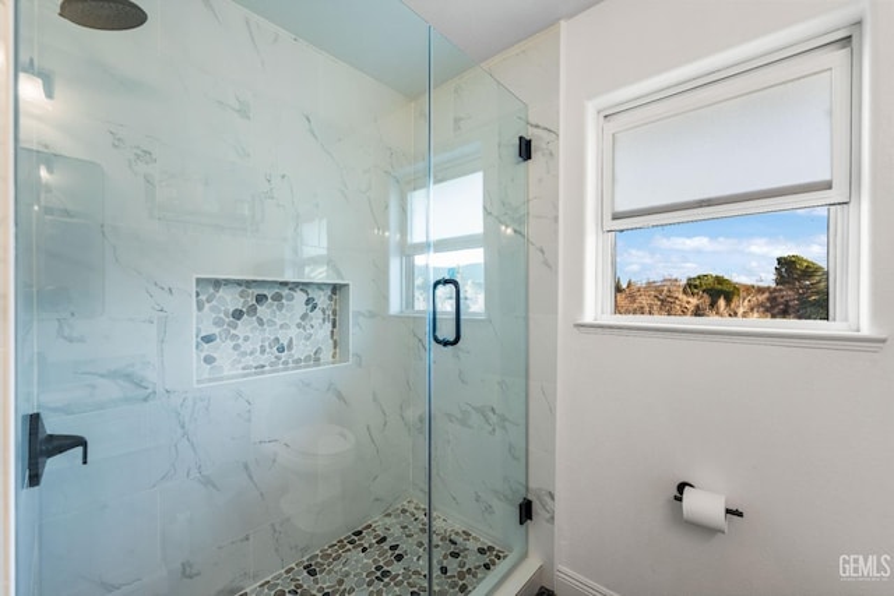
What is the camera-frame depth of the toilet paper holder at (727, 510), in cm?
136.1
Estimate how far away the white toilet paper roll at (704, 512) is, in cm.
126.2
